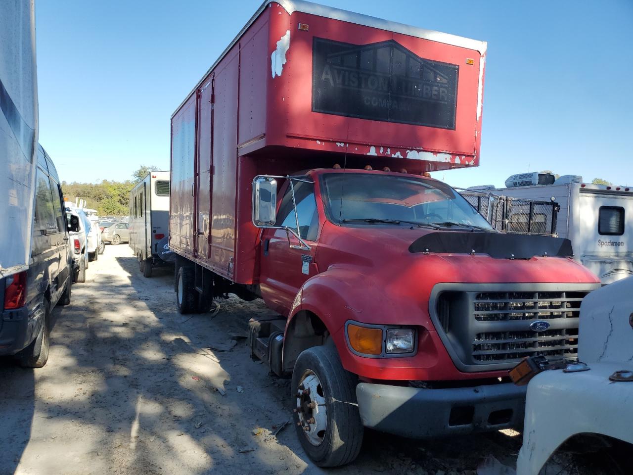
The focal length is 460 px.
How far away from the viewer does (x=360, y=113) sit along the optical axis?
4.66 meters

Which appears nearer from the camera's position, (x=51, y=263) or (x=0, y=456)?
(x=0, y=456)

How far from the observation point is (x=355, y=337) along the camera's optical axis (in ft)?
9.57

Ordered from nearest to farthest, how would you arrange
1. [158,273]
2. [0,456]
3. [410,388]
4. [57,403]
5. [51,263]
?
[410,388], [0,456], [57,403], [51,263], [158,273]

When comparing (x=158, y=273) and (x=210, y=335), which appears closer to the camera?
(x=210, y=335)

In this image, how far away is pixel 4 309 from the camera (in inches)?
164

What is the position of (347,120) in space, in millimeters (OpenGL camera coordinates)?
(312, 1161, -4605)

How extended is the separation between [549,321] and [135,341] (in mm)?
5431

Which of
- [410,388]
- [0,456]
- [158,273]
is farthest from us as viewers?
[158,273]

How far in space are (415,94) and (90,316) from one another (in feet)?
21.3

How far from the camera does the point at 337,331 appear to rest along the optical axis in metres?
3.06

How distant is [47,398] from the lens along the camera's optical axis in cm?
448

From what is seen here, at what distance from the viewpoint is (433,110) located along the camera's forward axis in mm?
5023

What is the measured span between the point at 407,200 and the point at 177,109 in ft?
20.0

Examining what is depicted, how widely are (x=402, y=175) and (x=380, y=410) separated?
99.8 inches

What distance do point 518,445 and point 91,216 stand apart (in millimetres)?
19670

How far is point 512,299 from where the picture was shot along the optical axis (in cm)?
298

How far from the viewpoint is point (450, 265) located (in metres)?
2.94

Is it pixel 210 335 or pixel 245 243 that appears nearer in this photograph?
pixel 245 243

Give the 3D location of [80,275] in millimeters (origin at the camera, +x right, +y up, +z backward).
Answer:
(-5906, -948, -11625)

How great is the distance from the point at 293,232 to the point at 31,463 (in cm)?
260

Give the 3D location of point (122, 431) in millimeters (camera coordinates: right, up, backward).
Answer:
(-1606, -1606, -3838)

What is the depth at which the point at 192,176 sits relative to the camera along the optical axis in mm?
7707
